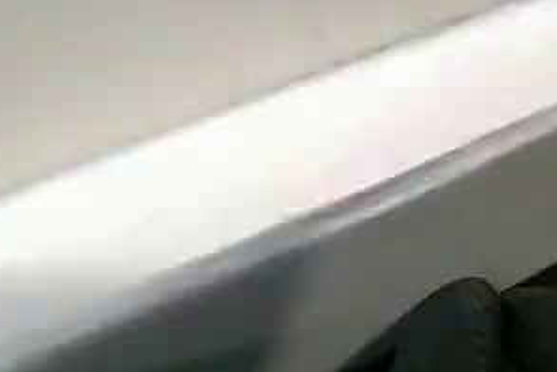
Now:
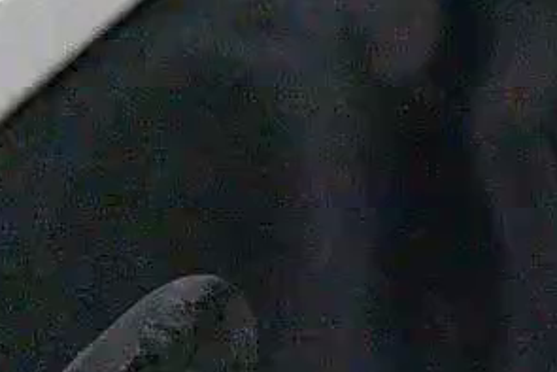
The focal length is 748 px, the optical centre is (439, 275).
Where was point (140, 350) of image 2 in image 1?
on the gripper
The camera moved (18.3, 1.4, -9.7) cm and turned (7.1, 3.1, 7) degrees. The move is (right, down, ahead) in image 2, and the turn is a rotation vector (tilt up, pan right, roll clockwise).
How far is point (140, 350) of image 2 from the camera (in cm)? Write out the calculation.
In image 1: it moves with the camera, so can't triangulate
Depth by eye ≈ 8.0 cm
